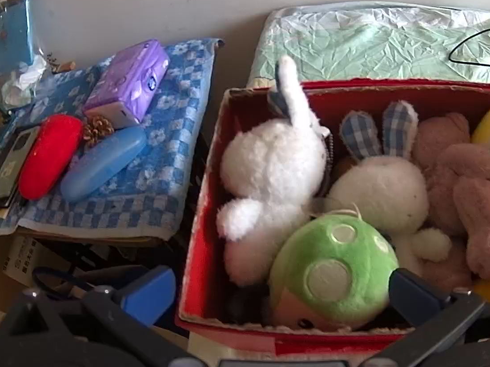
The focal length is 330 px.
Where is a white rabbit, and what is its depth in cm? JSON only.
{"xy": [273, 165], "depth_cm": 20.6}
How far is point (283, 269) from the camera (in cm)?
19.1
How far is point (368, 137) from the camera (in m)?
0.26
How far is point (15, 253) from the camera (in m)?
0.86
